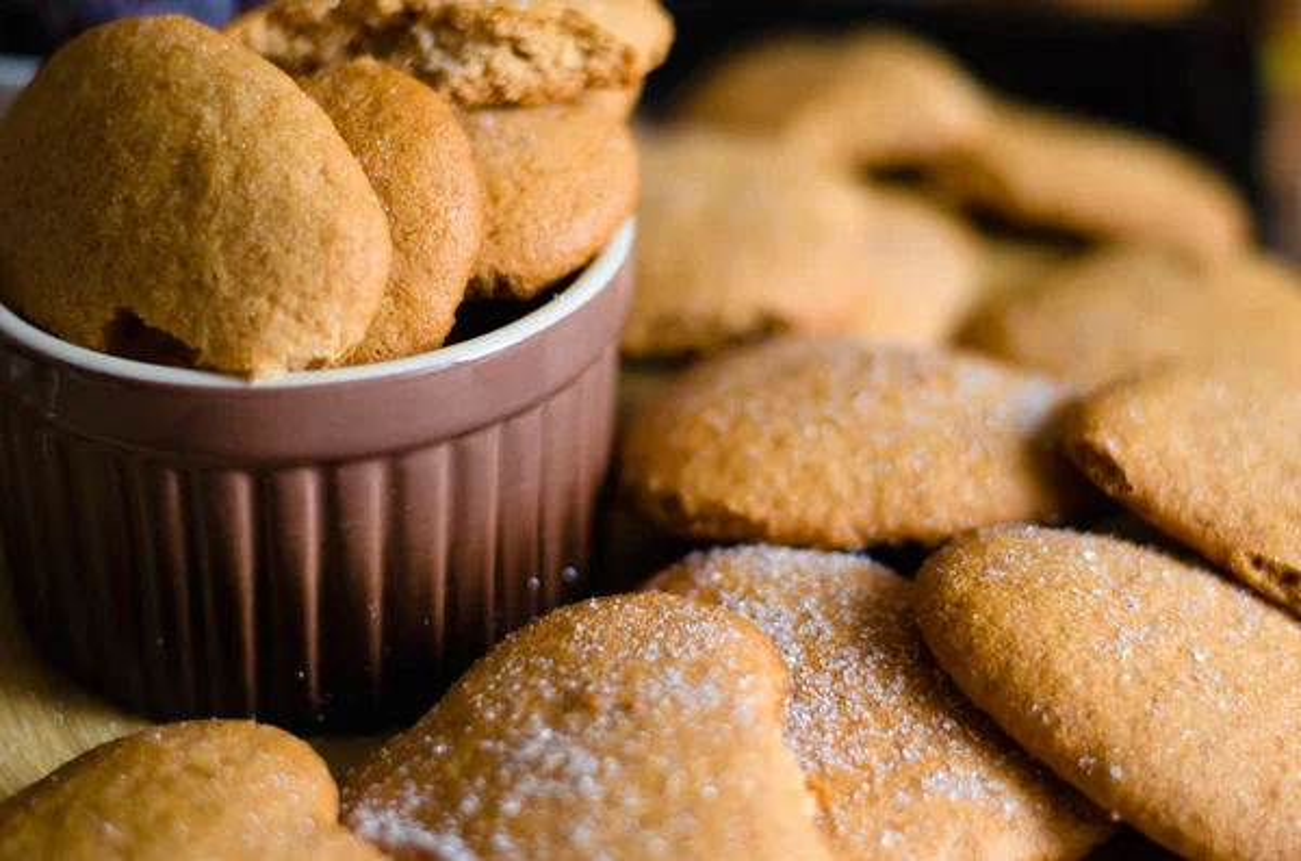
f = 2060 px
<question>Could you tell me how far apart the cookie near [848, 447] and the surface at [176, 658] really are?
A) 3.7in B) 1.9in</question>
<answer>A</answer>
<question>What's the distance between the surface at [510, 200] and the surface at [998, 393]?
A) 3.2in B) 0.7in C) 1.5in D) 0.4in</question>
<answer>A</answer>
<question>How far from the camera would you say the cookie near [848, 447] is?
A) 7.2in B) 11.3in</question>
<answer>B</answer>
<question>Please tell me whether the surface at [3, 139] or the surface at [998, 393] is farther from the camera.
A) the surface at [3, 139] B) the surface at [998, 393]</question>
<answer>B</answer>
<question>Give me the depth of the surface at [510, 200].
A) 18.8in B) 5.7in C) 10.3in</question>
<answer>C</answer>
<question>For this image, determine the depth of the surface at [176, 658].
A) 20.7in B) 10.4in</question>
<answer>B</answer>
